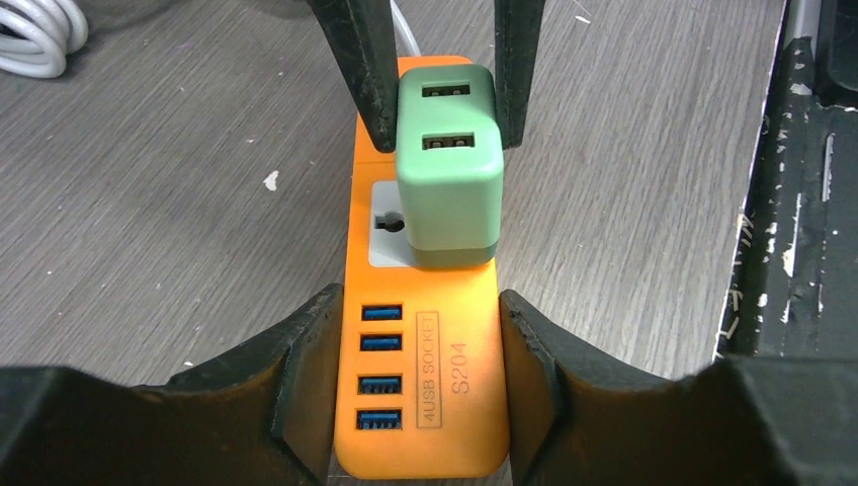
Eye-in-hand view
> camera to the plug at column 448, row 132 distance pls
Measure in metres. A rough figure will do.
0.11 metres.
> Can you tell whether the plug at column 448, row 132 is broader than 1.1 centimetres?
Yes.
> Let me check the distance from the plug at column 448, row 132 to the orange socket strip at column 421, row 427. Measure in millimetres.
78 millimetres.
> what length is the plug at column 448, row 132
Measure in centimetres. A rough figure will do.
6 centimetres.
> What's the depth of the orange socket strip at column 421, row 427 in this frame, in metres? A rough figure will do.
0.12 metres.
